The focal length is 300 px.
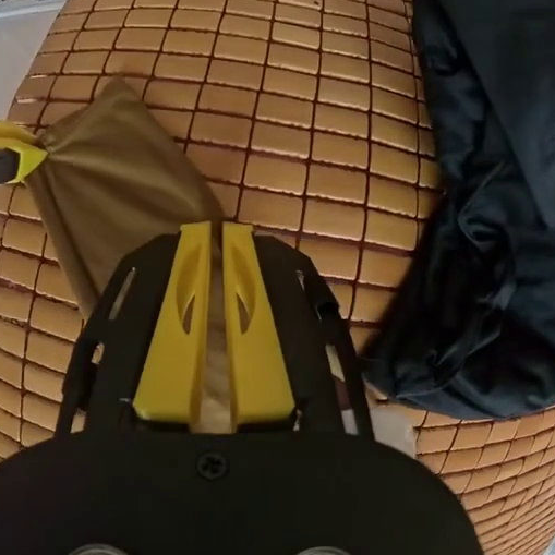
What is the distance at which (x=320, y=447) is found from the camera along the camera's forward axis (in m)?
0.054

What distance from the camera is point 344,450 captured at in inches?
2.12

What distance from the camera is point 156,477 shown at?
4.5 cm

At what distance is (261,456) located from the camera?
5.1 centimetres

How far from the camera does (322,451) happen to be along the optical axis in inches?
2.10

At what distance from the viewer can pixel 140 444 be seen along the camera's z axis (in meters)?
0.049

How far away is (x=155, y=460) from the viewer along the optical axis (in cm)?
4.7
